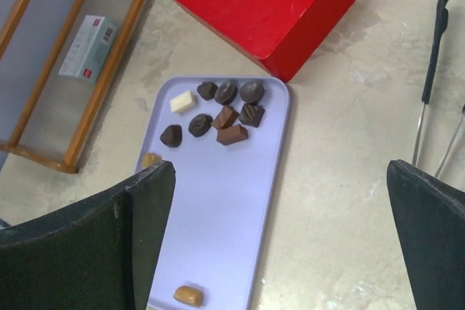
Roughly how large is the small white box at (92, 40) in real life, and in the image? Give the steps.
True span ≈ 11.0 cm
Endpoints: (76, 77), (103, 16)
Span in pixels = √((103 - 76)² + (77 - 16)²) = 67 px
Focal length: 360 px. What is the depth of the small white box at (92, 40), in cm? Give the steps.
Depth = focal length · true span / span in pixels = 360 · 11.0 / 67 = 59.1 cm
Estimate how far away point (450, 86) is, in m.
0.389
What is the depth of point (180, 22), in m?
0.591
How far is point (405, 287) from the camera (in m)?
0.349
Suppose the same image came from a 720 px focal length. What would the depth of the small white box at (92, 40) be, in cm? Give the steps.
Depth = focal length · true span / span in pixels = 720 · 11.0 / 67 = 118.2 cm
